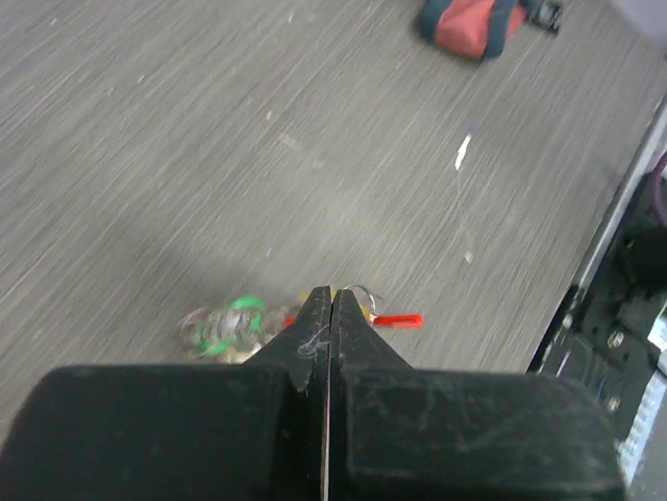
Q: Is the separation between the surface at x=639, y=391 and the camera under 200 mm? True or false?
A: false
Q: I'm trying to tell which is farther from the camera, the surface at x=458, y=38 or the surface at x=592, y=127.
A: I'd go with the surface at x=592, y=127.
Q: Let me know the depth of the surface at x=145, y=119.
A: Approximately 278 mm.
Q: Taking depth into account, what's the distance between the surface at x=592, y=127 and the surface at x=458, y=38?
A: My estimate is 174 mm.
Q: If you stretched a string from the surface at x=639, y=391 straight to the surface at x=330, y=66, how long would it be?
A: Straight line: 390 mm.
Q: What is the distance between the camera and the surface at x=608, y=353?
A: Around 355 mm.
